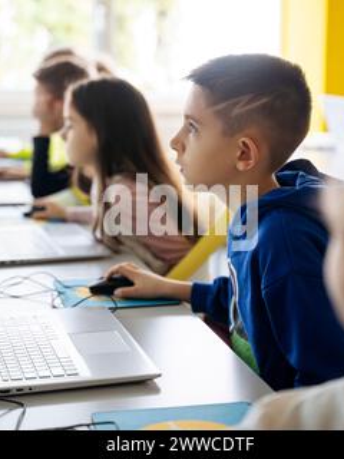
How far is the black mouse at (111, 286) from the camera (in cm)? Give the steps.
Edges: (91, 294), (127, 277)
Physical span ≈ 8.4 cm
Apparent span = √((127 - 91)² + (294 - 277)²) = 40 px
Focal length ≈ 830 px
Depth = focal length · physical span / apparent span = 830 · 8.4 / 40 = 174.3 cm
